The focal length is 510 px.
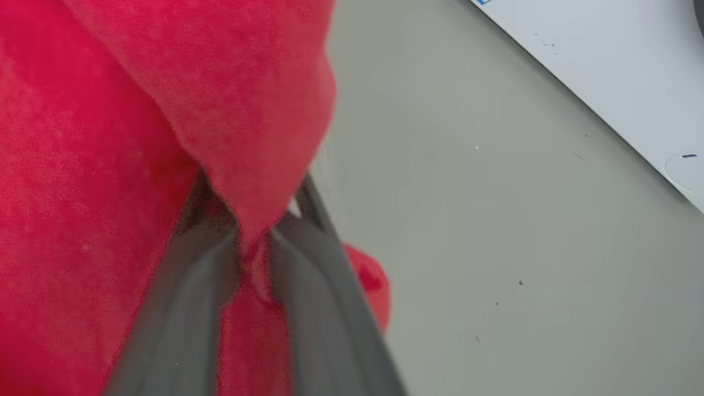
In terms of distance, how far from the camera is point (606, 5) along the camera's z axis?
716mm

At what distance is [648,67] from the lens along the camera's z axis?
0.745 m

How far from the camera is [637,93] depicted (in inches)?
30.66

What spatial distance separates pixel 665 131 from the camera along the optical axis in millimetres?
805

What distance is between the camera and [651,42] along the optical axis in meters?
0.722
